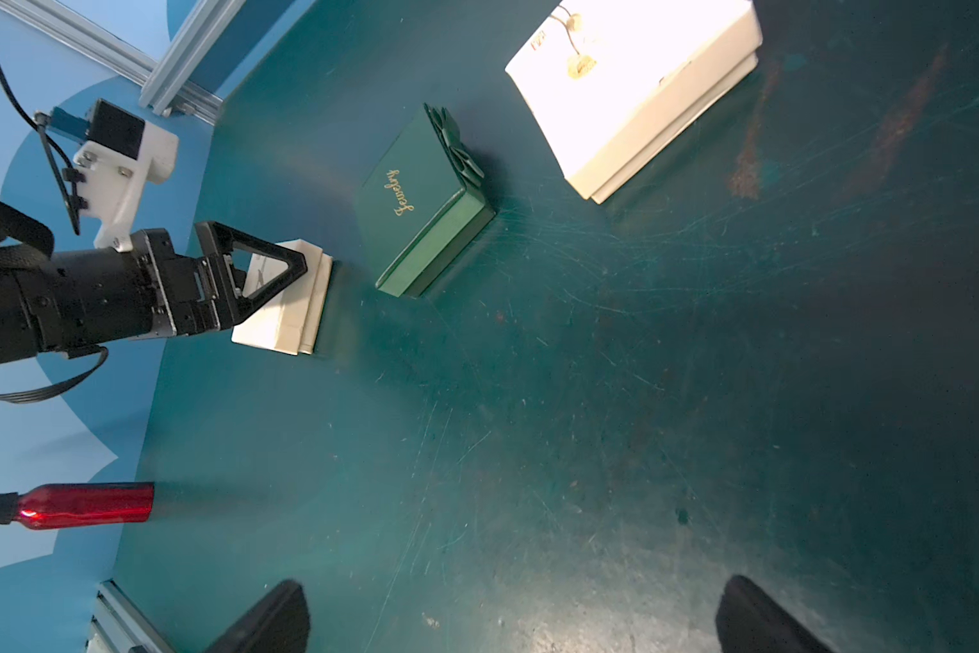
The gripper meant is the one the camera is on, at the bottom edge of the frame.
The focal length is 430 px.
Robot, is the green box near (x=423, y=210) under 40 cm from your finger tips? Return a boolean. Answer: true
